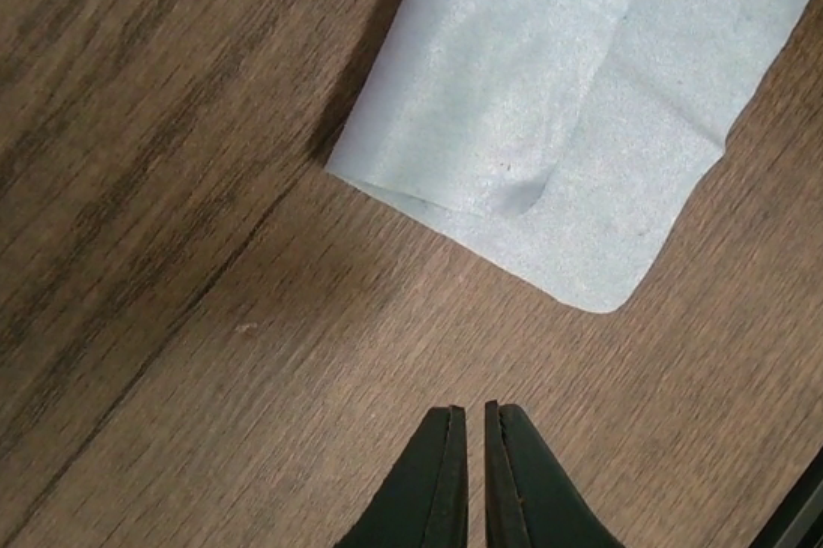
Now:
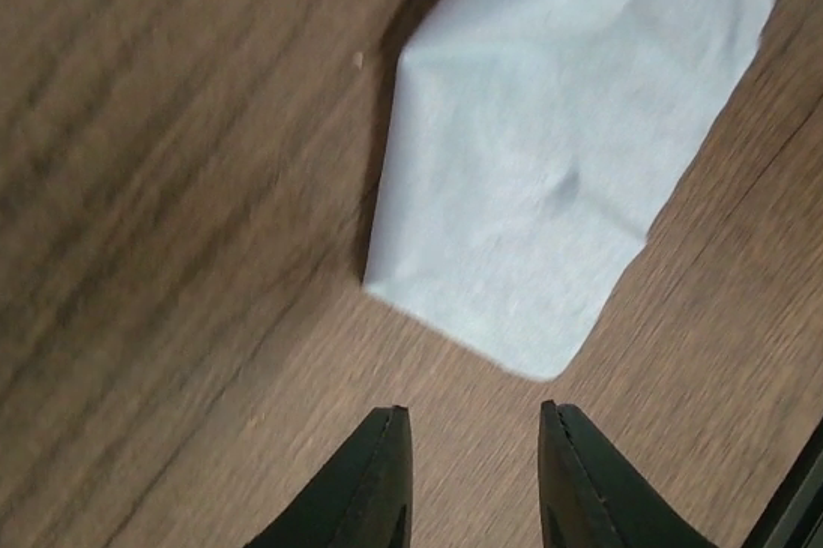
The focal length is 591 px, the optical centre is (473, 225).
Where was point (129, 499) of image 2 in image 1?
[91, 415]
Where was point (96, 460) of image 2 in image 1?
[48, 367]
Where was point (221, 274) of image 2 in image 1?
[203, 141]
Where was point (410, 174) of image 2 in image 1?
[444, 29]
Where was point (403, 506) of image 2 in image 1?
on the gripper
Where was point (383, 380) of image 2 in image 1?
[402, 287]
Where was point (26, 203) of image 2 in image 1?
out of view
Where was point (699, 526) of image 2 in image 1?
[746, 470]
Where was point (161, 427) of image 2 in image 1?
[129, 330]
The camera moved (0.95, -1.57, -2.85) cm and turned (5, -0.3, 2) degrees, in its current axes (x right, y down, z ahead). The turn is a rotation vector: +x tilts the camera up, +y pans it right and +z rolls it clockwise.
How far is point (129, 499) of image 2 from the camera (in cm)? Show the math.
Match in image 1: (91, 415)
Lens distortion: small
With the camera's turn undone = (91, 415) rotated by (-5, 0.3, -2) degrees = (91, 487)
Shift in x = 91 - 129 = -38 px
Pixels from centre = 91 - 473 = -382 px
Depth = (focal length * move right - pixels from centre * move ahead) / shift = (591 * 0.95 - (-382) * (-2.85)) / (-38) = (561.45 - 1088.7) / (-38) = -527.25 / (-38) = 13.9 cm
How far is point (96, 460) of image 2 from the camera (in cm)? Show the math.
Match in image 1: (48, 367)
Lens distortion: small
With the camera's turn undone = (48, 367) rotated by (-5, 0.3, -2) degrees = (48, 437)
Shift in x = 48 - 96 = -48 px
Pixels from centre = 48 - 473 = -425 px
Depth = (focal length * move right - pixels from centre * move ahead) / shift = (591 * 0.95 - (-425) * (-2.85)) / (-48) = (561.45 - 1211.25) / (-48) = -649.8 / (-48) = 13.5 cm
